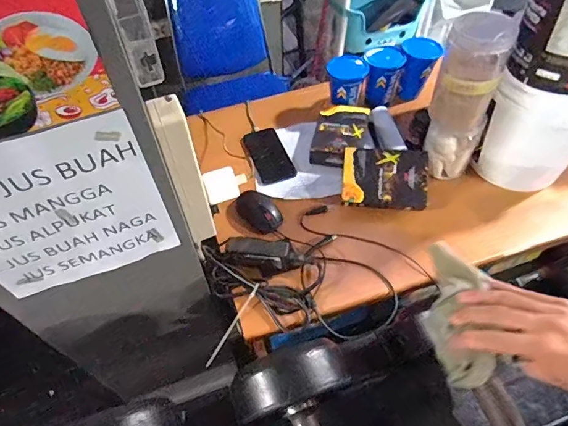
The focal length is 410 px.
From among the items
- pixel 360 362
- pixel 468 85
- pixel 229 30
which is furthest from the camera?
pixel 229 30

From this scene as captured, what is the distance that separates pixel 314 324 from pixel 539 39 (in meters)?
0.53

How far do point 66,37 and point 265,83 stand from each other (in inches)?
58.62

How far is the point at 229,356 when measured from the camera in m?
0.78

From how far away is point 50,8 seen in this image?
273 millimetres

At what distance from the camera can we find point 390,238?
28.91 inches

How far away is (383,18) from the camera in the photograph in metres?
1.89

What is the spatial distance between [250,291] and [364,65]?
54.7cm

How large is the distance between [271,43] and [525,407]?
67.58 inches

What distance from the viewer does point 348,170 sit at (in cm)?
76.4

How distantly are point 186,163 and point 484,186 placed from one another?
581 millimetres

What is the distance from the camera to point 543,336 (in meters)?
0.38

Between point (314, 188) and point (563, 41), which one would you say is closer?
point (563, 41)

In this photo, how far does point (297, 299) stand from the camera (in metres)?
0.66

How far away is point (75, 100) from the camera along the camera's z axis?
0.33 meters

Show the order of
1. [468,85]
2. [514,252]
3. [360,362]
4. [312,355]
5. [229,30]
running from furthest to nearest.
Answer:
1. [229,30]
2. [514,252]
3. [468,85]
4. [360,362]
5. [312,355]

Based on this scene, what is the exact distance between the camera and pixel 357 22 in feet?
5.67

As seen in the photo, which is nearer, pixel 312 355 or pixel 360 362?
pixel 312 355

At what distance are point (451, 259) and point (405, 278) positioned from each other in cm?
20.5

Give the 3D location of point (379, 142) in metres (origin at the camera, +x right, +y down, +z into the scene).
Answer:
(0.205, -0.151, 0.894)

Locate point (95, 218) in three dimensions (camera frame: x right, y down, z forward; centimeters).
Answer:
(-21.0, 0.6, 43.8)

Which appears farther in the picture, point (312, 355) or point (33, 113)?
point (312, 355)

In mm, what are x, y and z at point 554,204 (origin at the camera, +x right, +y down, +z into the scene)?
(507, -17, 798)
